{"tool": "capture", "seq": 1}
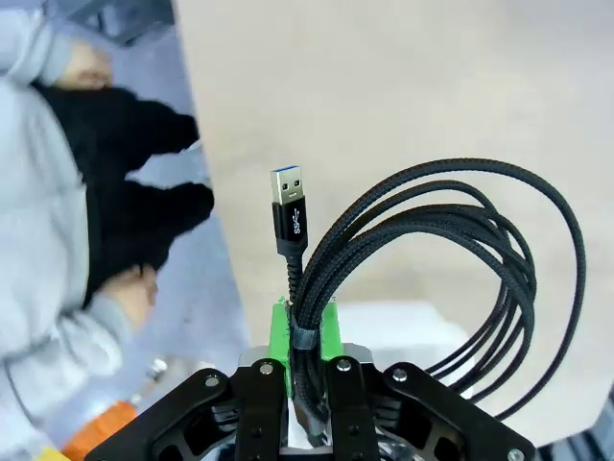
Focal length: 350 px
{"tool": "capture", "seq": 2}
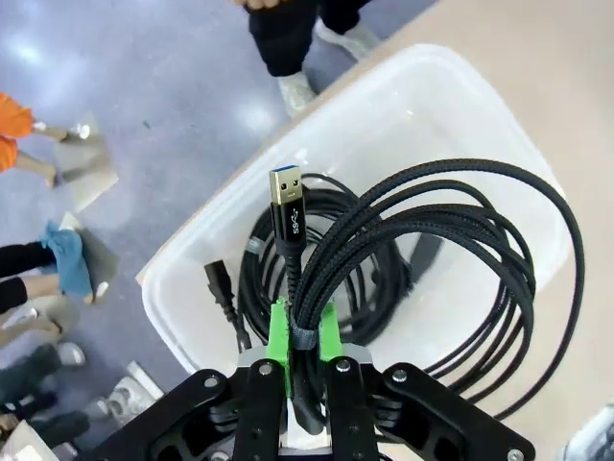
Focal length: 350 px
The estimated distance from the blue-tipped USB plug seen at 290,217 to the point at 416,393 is 7.5 cm.
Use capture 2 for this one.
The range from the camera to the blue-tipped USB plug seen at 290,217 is 12.8 cm.
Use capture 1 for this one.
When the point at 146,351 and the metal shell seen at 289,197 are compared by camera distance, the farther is the point at 146,351.
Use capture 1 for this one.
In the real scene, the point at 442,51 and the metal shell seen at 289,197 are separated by 30.3 cm, point to point.
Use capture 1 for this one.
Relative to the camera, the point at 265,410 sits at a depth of 9.0 cm.
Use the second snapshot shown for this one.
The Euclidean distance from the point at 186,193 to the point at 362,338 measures 114.8 cm.
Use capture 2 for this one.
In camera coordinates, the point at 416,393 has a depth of 9.5 cm.
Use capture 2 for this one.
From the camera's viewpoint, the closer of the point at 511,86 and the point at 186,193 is the point at 511,86.
